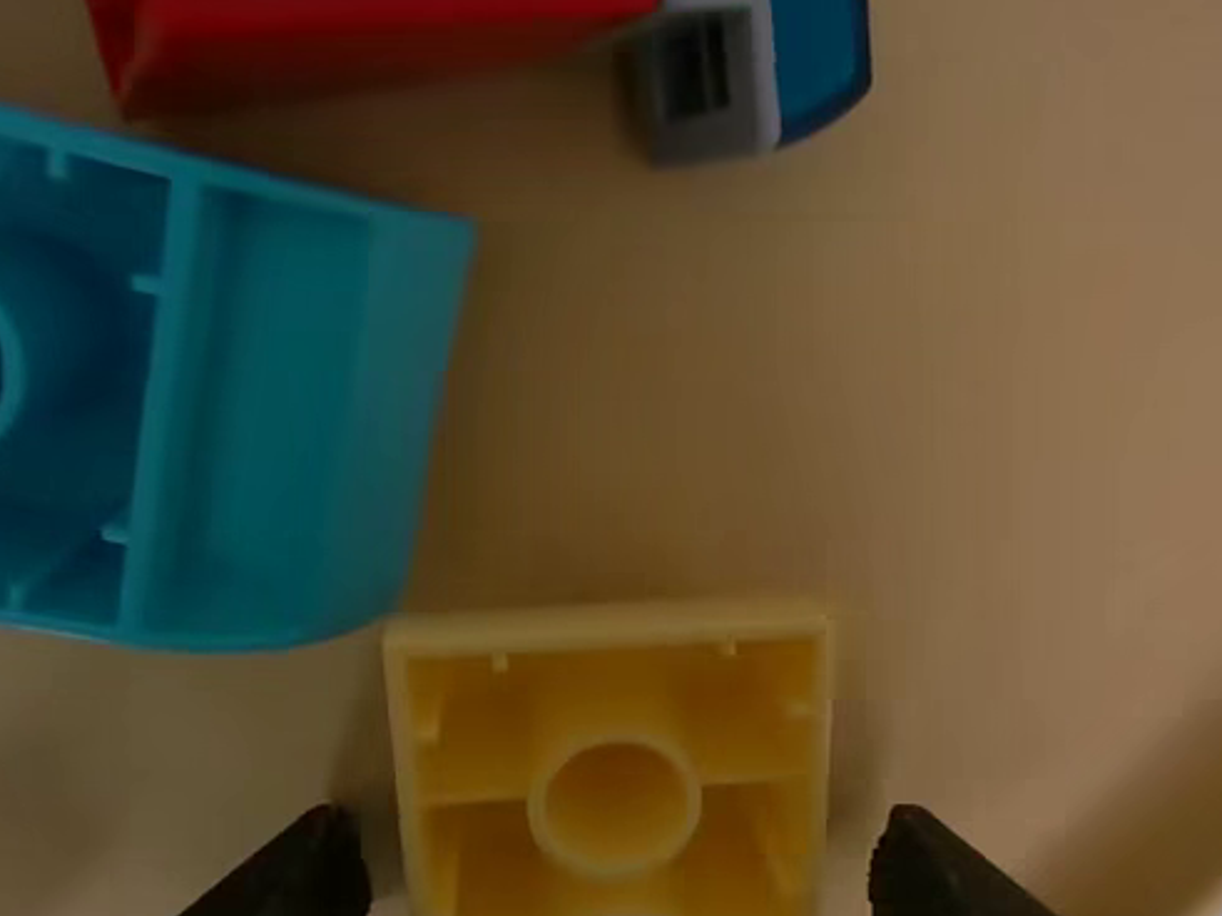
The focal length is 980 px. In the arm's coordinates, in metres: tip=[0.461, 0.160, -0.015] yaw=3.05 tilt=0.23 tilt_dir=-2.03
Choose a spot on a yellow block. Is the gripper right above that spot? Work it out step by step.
Yellow block: at (618, 874)
Where the gripper would land: (613, 862)
Offset right in the picture ≈ -0.001 m
Offset up in the picture ≈ 0.011 m
Picture right, in the arm's axes = (cos(yaw), sin(yaw)) = (cos(3.05), sin(3.05)) = (-0.996, 0.091)
Picture up, in the arm's axes = (-sin(yaw), cos(yaw)) = (-0.091, -0.996)
Move = offset right × picture right + offset up × picture up = -0.001 × (-0.996, 0.091) + 0.011 × (-0.091, -0.996) = (0.000, -0.011) m
Goal = tip + move = (0.461, 0.160) + (0.000, -0.011) = (0.461, 0.149) m
Distance to move = √(0.000² + (-0.011)²) = 0.011 m
Lined up (within 0.02 m)? 0.011 < 0.02, so yes
